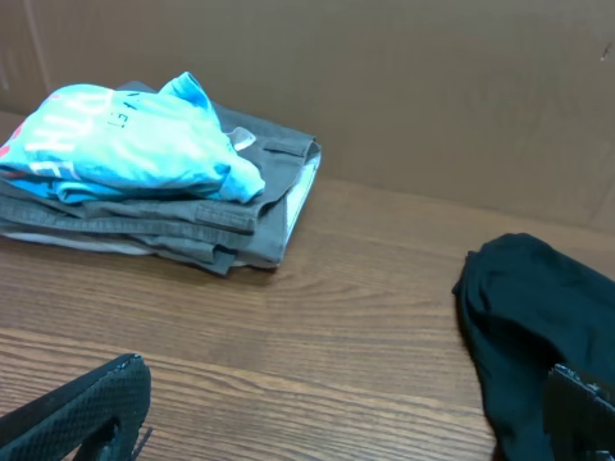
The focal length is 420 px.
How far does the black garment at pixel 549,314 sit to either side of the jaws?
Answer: The lateral shift required before the jaws line up with the black garment at pixel 549,314 is 17.9 cm right.
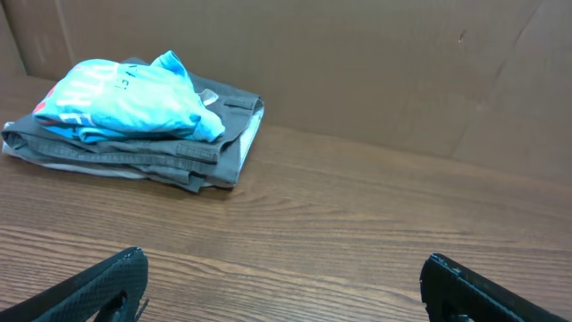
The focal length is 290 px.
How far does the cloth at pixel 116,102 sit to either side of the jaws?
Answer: The lateral shift required before the jaws line up with the cloth at pixel 116,102 is 19.5 cm left.
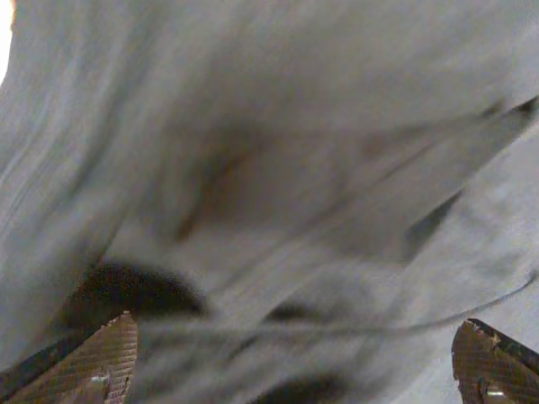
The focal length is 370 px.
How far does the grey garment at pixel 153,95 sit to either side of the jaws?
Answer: The lateral shift required before the jaws line up with the grey garment at pixel 153,95 is 5.5 cm left.
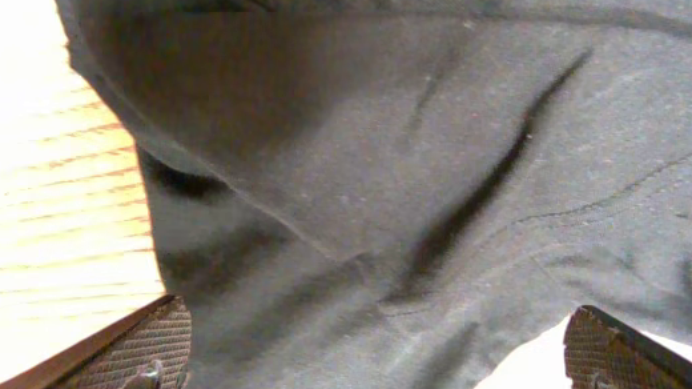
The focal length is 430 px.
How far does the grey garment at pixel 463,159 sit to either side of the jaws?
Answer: The lateral shift required before the jaws line up with the grey garment at pixel 463,159 is 2.7 cm right.
